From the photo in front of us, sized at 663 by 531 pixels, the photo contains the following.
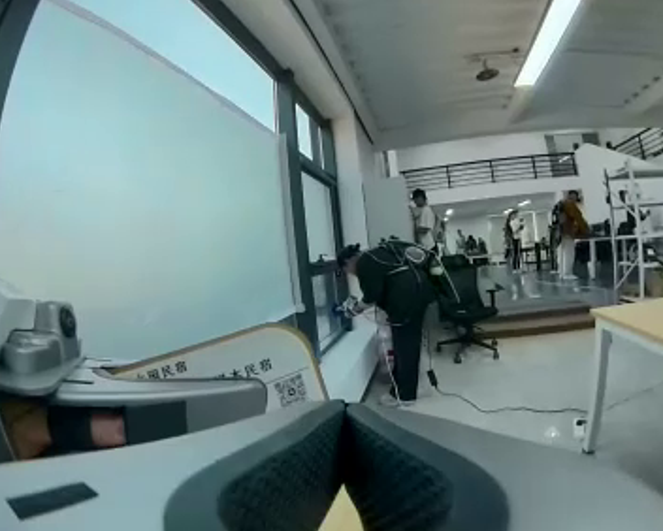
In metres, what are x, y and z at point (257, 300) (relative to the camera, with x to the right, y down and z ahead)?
(-0.403, 0.188, 1.514)

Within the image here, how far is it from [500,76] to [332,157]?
201.2 centimetres

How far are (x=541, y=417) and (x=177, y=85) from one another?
8.654ft

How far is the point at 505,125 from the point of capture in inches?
126.29

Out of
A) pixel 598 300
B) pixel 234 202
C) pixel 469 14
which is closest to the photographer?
pixel 234 202

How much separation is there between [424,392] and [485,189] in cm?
410.0

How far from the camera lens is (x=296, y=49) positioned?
5.681 ft

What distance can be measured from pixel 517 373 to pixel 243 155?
8.397ft

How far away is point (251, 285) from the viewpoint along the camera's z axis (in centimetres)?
148.1

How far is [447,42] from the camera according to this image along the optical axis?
196.3 cm

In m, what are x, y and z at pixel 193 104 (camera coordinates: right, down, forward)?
(-0.638, -0.733, 1.140)

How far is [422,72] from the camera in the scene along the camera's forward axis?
7.953ft

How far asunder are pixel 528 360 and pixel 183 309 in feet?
8.79

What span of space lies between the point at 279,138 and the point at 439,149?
13.439ft

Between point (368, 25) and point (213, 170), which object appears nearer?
point (213, 170)

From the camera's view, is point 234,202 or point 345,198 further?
point 345,198

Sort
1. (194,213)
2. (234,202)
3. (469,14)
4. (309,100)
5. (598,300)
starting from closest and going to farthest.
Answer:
1. (194,213)
2. (234,202)
3. (469,14)
4. (309,100)
5. (598,300)

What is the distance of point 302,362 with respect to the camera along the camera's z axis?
0.17 metres

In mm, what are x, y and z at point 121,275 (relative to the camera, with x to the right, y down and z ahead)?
(-671, 32, 803)

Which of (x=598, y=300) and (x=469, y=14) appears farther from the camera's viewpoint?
(x=598, y=300)

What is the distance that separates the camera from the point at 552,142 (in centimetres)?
459.1

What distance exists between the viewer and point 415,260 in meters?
1.91

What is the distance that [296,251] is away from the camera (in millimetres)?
1912
